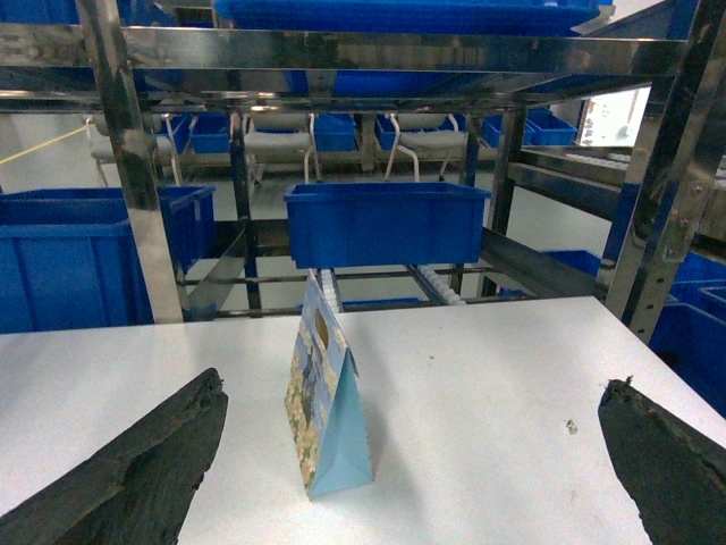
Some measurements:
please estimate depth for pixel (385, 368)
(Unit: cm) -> 53.9 centimeters.
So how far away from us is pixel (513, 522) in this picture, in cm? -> 36.4 centimeters.
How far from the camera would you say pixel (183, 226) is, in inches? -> 38.6 inches.
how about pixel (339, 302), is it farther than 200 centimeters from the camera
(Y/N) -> N.
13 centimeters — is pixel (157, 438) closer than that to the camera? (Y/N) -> Y.
